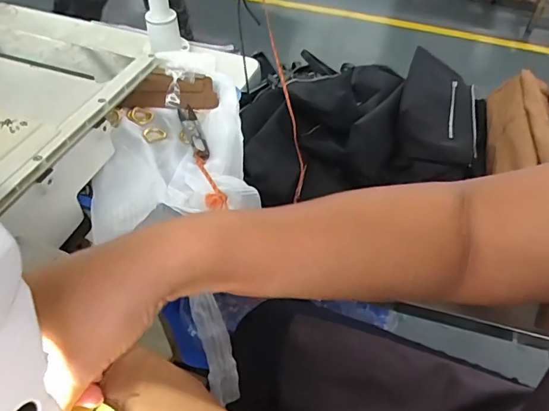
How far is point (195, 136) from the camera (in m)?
0.58
